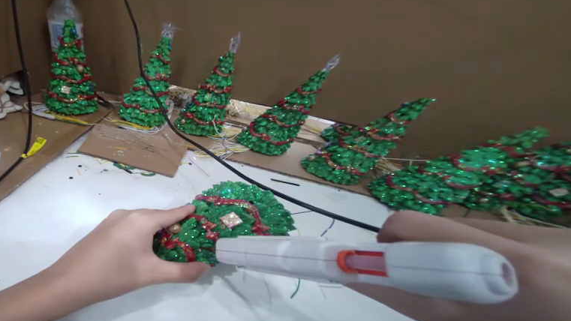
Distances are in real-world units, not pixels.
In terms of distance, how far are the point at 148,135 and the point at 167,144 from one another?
0.045 metres

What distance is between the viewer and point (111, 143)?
334 millimetres

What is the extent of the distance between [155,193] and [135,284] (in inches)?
7.64

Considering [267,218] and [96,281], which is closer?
[96,281]

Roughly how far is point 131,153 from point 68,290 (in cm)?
29.8

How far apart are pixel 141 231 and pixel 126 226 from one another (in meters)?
0.012

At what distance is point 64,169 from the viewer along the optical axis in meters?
0.244

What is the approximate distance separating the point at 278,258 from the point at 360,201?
0.393m

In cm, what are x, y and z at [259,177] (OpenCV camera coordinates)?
(-3.2, 3.4, 44.9)

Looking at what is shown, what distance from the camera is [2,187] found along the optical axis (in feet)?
0.537

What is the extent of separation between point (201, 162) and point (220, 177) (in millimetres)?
47

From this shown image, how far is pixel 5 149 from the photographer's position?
20.5 centimetres

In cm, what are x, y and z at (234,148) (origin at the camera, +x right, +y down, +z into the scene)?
(-7.9, -3.6, 48.9)

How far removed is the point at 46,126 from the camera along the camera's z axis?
0.284 m

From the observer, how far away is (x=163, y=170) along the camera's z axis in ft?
1.121

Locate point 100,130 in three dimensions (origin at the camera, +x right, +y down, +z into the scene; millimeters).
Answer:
(-281, -87, 349)

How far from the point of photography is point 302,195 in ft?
1.465

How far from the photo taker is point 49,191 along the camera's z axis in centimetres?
19.9

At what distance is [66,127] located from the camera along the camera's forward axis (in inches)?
12.04
